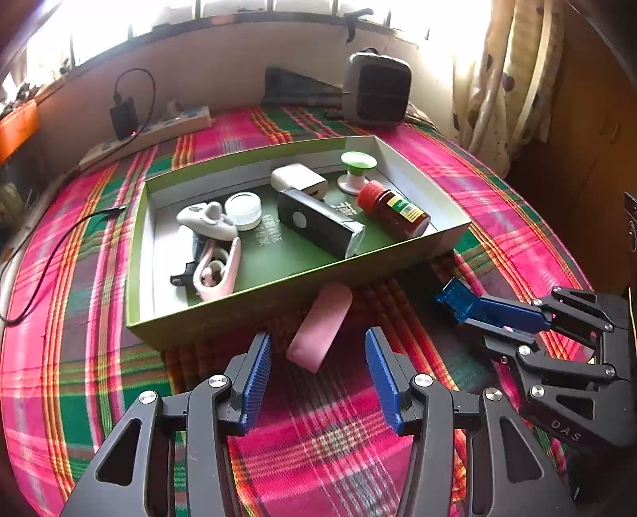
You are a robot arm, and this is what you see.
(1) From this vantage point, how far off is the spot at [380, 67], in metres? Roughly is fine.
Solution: ~0.27 m.
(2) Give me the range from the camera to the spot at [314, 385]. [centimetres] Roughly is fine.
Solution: ~12 cm.
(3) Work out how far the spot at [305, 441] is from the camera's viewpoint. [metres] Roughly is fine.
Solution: ~0.10 m.
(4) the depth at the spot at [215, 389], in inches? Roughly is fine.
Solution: ~3 in.
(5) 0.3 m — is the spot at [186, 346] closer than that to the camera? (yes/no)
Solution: Yes.
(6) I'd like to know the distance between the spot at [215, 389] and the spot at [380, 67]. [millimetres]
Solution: ~423 mm.
